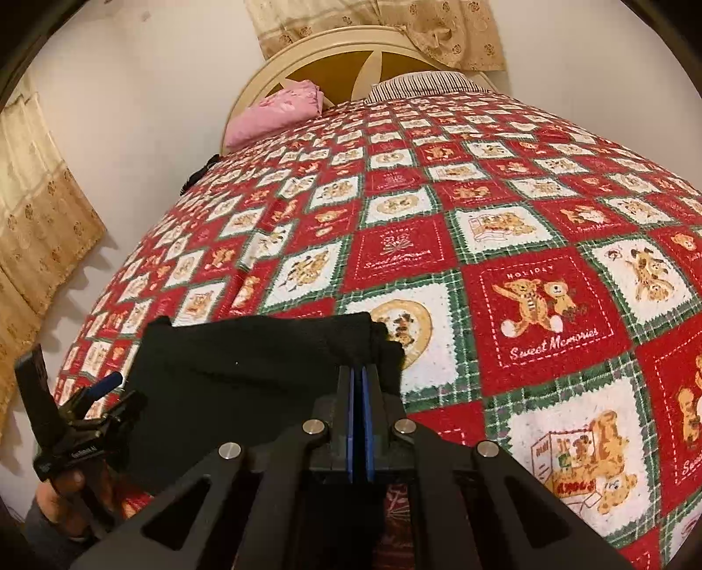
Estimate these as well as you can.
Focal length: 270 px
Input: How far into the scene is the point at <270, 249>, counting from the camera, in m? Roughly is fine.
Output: 0.33 meters
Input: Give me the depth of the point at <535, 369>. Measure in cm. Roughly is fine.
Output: 11 centimeters
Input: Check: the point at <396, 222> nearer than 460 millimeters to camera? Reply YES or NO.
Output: YES
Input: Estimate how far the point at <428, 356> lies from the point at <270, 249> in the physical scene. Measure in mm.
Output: 257 millimeters
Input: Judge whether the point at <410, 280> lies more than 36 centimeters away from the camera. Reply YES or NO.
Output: NO
